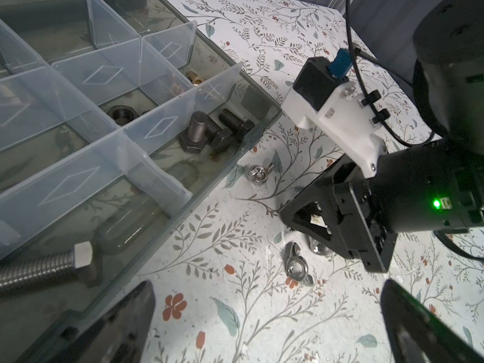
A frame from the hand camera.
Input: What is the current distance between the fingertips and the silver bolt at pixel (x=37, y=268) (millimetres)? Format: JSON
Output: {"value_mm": 136}
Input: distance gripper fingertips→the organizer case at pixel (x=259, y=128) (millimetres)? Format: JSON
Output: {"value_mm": 154}
